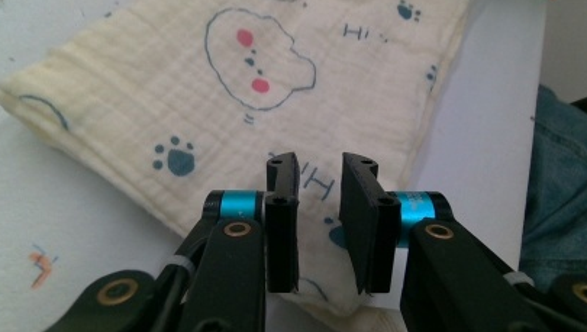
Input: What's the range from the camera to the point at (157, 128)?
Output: The depth is 0.099 meters.
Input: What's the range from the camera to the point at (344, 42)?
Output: The depth is 0.173 meters.
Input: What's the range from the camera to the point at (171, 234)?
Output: The depth is 0.103 meters.
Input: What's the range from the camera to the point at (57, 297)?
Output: The depth is 0.094 meters.
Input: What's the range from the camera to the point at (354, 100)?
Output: The depth is 0.154 meters.
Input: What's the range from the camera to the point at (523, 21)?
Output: The depth is 0.220 meters.
